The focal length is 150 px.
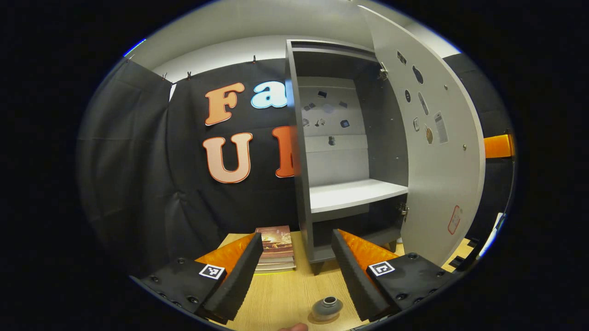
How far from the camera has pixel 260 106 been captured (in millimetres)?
811

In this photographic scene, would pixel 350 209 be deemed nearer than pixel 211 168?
Yes

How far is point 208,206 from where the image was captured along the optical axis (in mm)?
816

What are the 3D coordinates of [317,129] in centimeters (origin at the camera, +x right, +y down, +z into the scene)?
(9.4, -19.8, 65.6)

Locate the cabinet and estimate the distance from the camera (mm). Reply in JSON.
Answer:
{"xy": [345, 151], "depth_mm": 666}

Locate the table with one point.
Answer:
(285, 294)

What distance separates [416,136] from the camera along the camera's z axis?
332mm

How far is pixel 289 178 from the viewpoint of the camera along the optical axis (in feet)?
2.686

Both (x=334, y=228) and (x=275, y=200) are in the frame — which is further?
(x=275, y=200)

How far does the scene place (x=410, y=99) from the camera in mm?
311

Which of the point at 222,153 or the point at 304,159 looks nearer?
the point at 304,159

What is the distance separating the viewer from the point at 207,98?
760 mm

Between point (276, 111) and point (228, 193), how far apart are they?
622 mm

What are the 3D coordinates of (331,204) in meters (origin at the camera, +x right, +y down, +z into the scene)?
(0.089, 0.110, 0.375)

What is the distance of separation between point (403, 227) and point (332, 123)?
0.591 metres

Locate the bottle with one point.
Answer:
[326,307]

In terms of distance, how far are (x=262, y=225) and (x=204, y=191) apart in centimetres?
44.0

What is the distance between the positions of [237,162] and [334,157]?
53.0 centimetres

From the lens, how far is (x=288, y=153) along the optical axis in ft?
2.658

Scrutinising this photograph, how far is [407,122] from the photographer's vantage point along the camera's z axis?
36.2 centimetres
